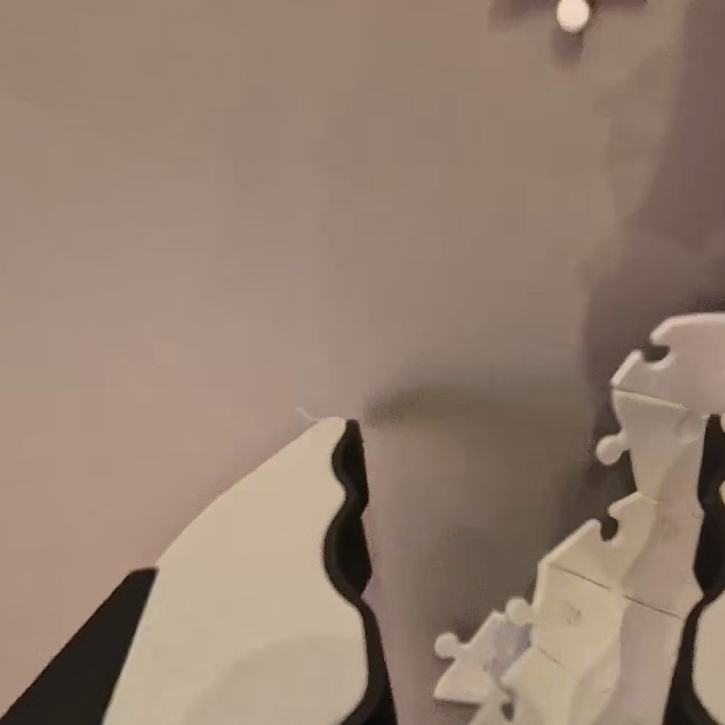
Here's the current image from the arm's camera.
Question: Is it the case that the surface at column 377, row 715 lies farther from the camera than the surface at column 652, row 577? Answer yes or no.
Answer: No

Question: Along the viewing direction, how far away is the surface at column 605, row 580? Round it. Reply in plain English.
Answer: The surface at column 605, row 580 has a depth from the camera of 14 cm.

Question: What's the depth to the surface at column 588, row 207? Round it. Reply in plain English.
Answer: The camera depth at the surface at column 588, row 207 is 13 cm.

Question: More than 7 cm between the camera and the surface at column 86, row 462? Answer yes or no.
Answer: Yes

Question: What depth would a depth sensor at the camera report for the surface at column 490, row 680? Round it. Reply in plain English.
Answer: From the lens, the surface at column 490, row 680 is about 15 cm away.

